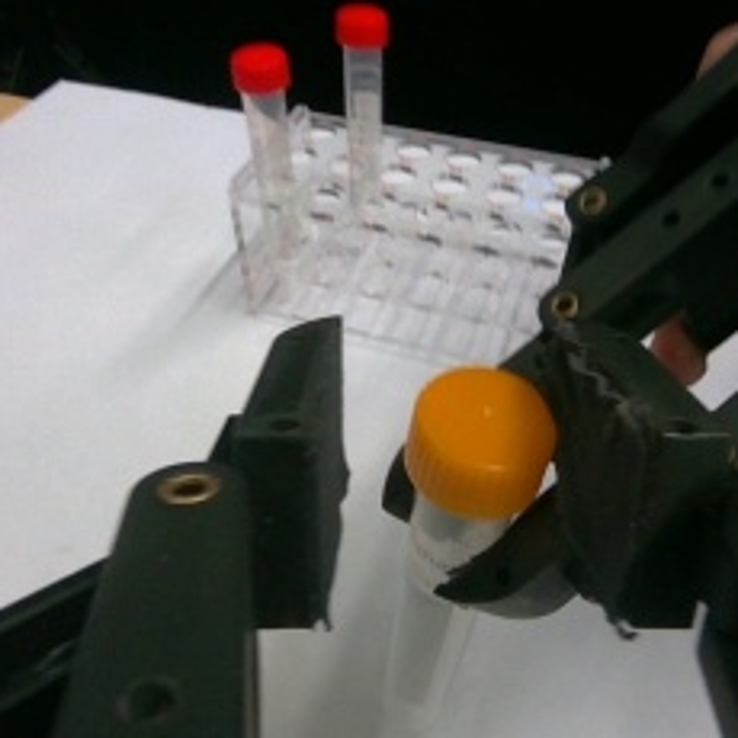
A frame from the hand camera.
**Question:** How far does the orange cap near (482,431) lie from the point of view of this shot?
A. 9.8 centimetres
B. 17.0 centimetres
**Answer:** A

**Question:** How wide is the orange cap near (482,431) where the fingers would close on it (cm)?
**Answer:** 2.0 centimetres.

